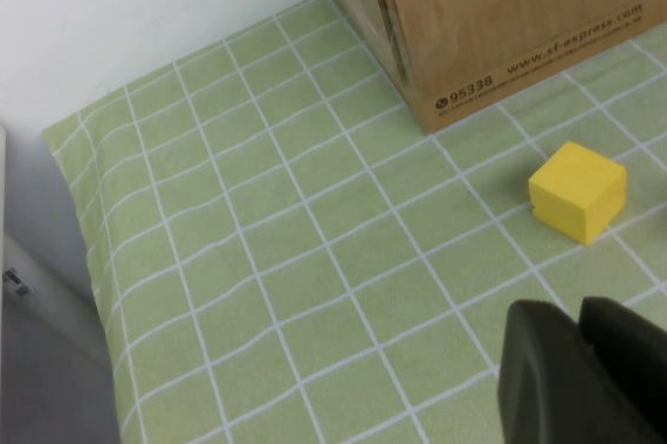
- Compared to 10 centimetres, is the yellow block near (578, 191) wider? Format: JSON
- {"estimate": false}
